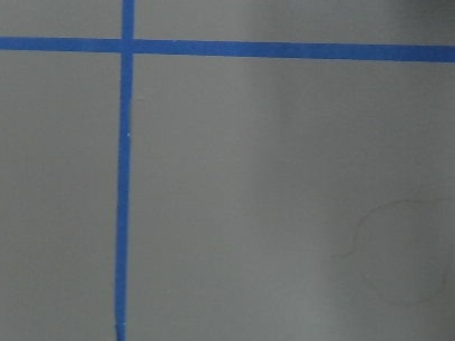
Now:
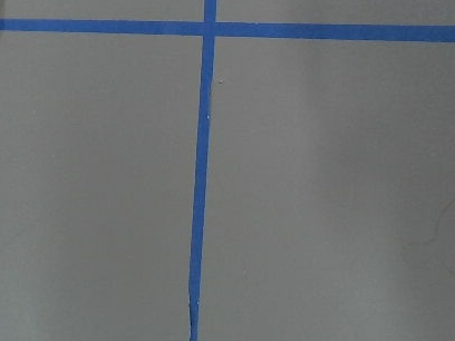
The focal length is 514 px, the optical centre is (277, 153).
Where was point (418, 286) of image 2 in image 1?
[339, 298]
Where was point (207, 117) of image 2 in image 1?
[128, 136]
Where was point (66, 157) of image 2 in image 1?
out of view
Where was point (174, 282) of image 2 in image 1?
[99, 304]
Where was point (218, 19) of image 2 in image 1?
[135, 36]
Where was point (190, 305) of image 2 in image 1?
[116, 327]
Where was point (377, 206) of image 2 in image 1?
[297, 220]
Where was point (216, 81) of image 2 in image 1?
[136, 99]
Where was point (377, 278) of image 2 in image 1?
[299, 291]
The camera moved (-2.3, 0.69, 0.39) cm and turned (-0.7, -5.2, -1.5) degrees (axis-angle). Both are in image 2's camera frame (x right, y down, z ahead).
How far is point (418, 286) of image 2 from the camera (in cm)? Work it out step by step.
Same point in image 1: (339, 298)
Lens distortion: small
Corrected for the turn = (339, 298) rotated by (0.7, 5.2, 1.5) degrees = (383, 296)
Parallax in x = 383 - 418 = -35 px
Pixels from centre = 383 - 277 = 106 px
Depth = (focal length * move right - pixels from centre * move ahead) / parallax = (514 * (-2.3) - 106 * 0.39) / (-35) = (-1182.2 - 41.34) / (-35) = -1223.54 / (-35) = 35.0 cm
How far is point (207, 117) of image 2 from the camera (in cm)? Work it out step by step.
Same point in image 1: (128, 136)
Lens distortion: small
Corrected for the turn = (128, 136) rotated by (0.7, 5.2, 1.5) degrees = (178, 127)
Parallax in x = 178 - 207 = -29 px
Pixels from centre = 178 - 277 = -99 px
Depth = (focal length * move right - pixels from centre * move ahead) / parallax = (514 * (-2.3) - (-99) * 0.39) / (-29) = (-1182.2 - (-38.61)) / (-29) = -1143.59 / (-29) = 39.4 cm
